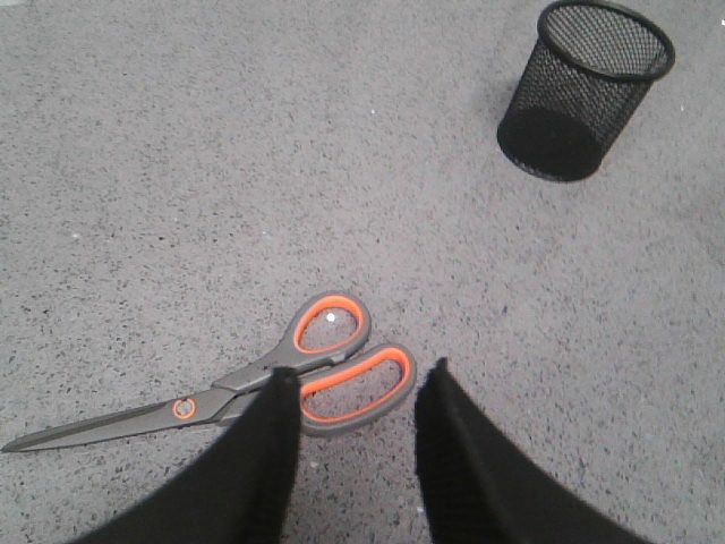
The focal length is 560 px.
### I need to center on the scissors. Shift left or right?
Left

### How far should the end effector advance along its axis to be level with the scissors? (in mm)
140 millimeters

